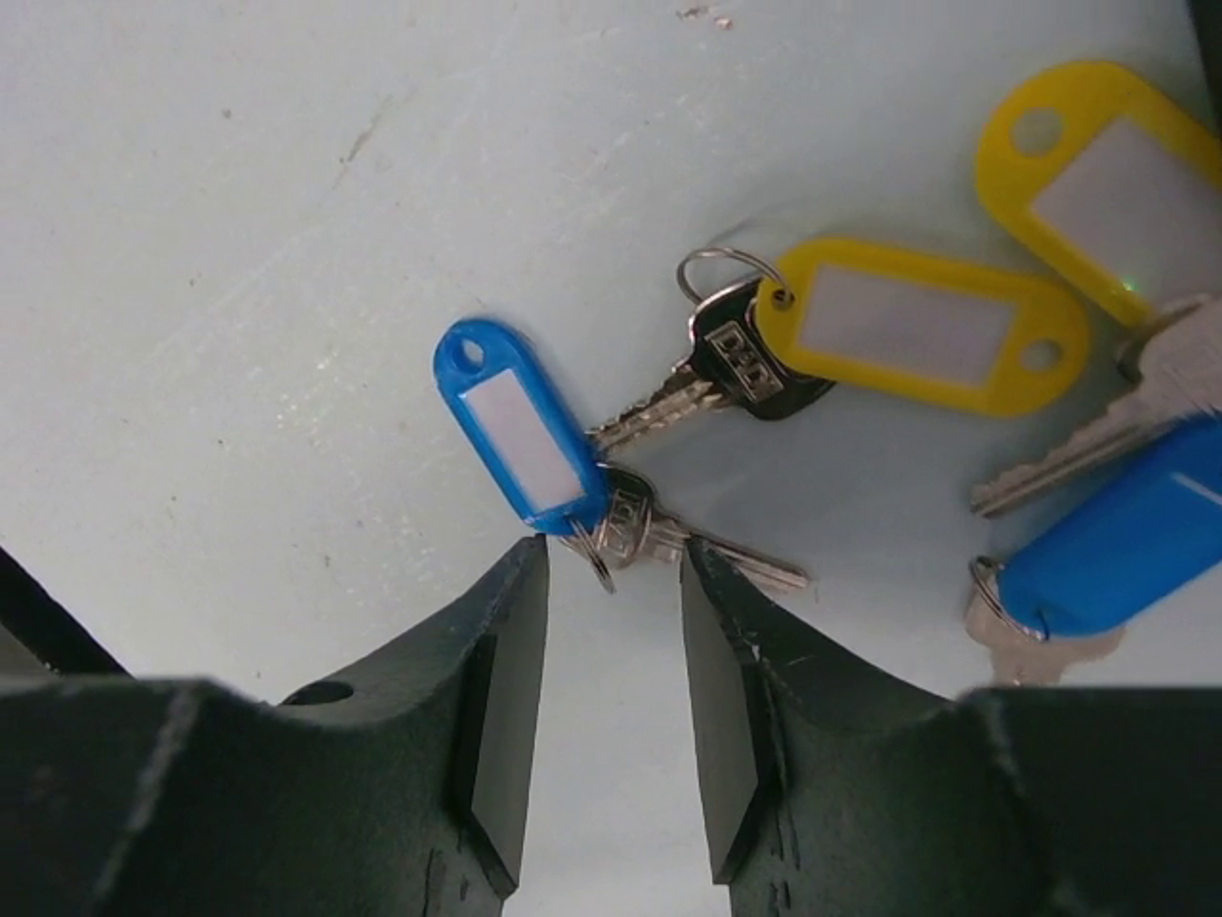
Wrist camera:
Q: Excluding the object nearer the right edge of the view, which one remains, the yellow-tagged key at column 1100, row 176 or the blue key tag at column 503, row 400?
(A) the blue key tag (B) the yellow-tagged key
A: (A) the blue key tag
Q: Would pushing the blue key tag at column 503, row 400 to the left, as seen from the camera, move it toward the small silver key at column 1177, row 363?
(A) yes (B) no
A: (B) no
